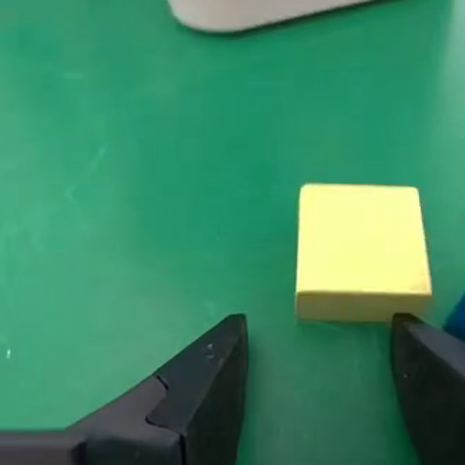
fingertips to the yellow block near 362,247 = 2.6 cm.
